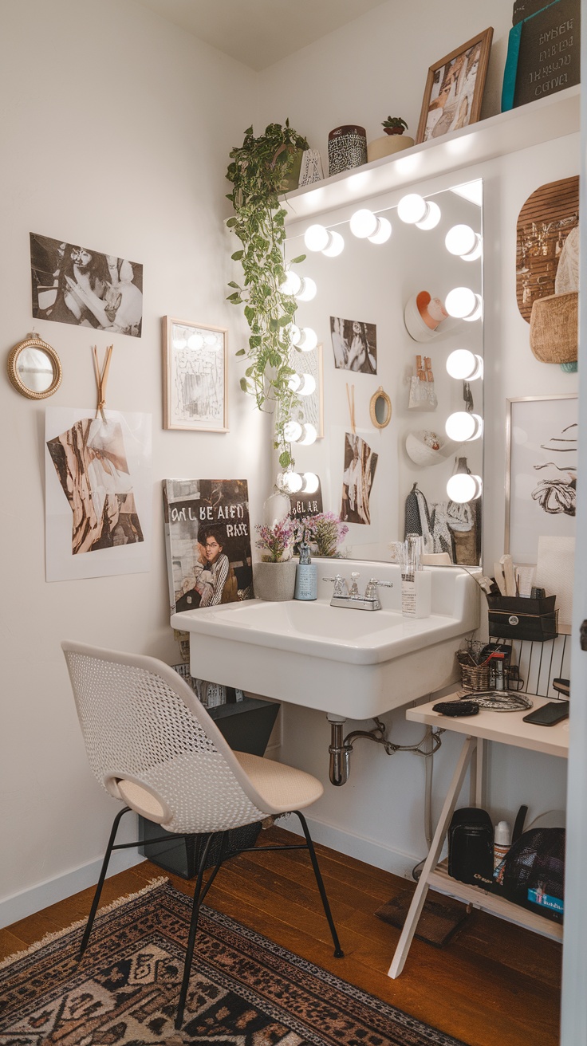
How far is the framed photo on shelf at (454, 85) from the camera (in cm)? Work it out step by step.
Edge pixels: (491, 28), (417, 143)
Real size parallel to the image plane ~ 38.4 cm
Size in pixels = sqrt((491 - 417)**2 + (143 - 28)**2) = 137 px
Focal length ~ 720 px
Depth = focal length * real size / size in pixels = 720 * 38.4 / 137 = 201.8 cm
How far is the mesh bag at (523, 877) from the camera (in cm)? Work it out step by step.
Edge pixels: (554, 828), (555, 921)
Real size parallel to the image plane ~ 21.9 cm
Size in pixels = sqrt((555 - 554)**2 + (921 - 828)**2) = 93 px
Depth = focal length * real size / size in pixels = 720 * 21.9 / 93 = 169.5 cm
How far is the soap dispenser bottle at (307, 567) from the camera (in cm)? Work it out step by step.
Edge pixels: (306, 541), (304, 601)
Real size parallel to the image plane ~ 20.2 cm
Size in pixels = sqrt((306 - 304)**2 + (601 - 541)**2) = 60 px
Depth = focal length * real size / size in pixels = 720 * 20.2 / 60 = 242.4 cm
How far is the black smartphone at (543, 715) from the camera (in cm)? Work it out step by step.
Edge pixels: (527, 723), (568, 701)
Real size parallel to the image plane ~ 11.2 cm
Size in pixels = sqrt((568 - 527)**2 + (723 - 701)**2) = 47 px
Depth = focal length * real size / size in pixels = 720 * 11.2 / 47 = 171.6 cm
